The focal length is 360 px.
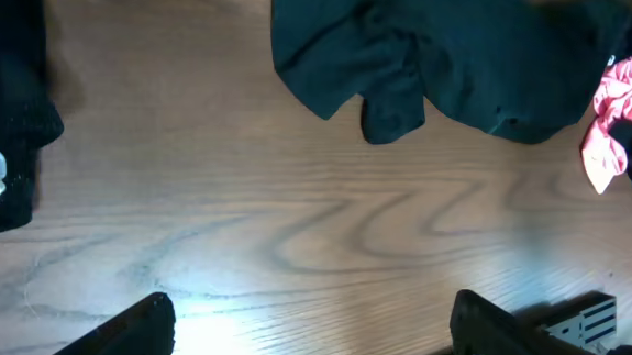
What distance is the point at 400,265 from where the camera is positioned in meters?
0.404

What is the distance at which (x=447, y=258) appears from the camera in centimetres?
43.5

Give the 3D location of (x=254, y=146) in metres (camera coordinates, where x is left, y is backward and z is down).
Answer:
(0.057, -0.326, -0.028)

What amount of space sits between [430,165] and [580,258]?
1.121 feet

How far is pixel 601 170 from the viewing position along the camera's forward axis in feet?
1.818

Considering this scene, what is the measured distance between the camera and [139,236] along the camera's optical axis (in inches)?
11.27

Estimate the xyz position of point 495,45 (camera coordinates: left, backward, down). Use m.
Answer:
(-0.212, -0.428, -0.156)

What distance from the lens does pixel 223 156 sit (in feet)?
1.031

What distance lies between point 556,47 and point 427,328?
39.8 cm

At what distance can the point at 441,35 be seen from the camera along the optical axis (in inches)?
15.57

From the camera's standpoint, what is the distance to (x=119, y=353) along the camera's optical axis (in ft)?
0.222

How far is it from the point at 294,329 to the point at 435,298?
18.4 cm

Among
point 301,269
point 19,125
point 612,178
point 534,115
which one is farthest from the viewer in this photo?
point 612,178

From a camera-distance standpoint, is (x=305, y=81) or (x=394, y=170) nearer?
(x=305, y=81)

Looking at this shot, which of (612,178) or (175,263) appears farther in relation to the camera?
(612,178)

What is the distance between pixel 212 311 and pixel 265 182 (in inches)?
4.91

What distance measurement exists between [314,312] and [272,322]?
45mm

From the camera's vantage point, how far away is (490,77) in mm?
425

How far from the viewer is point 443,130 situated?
1.393 feet

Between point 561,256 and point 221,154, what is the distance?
1.702ft

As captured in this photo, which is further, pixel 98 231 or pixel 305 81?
pixel 305 81

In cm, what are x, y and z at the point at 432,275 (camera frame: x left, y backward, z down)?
(-13.8, -42.5, 11.6)

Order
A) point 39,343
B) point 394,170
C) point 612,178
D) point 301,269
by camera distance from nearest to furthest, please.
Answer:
point 39,343
point 301,269
point 394,170
point 612,178
